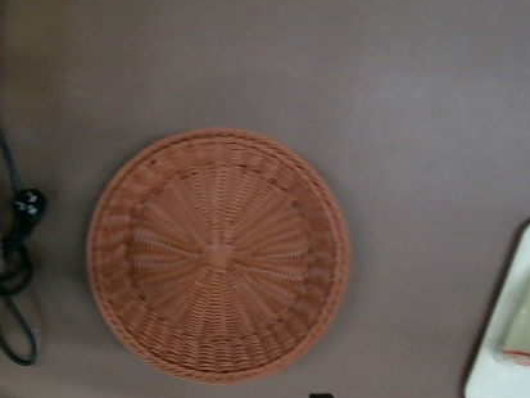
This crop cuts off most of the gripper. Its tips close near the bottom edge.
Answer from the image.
Q: Please estimate how far the basket at (x=218, y=240) lies ahead of the gripper tips along its pointing axis.
[a] 61 cm
[b] 44 cm
[c] 31 cm
[d] 86 cm
A: [b] 44 cm
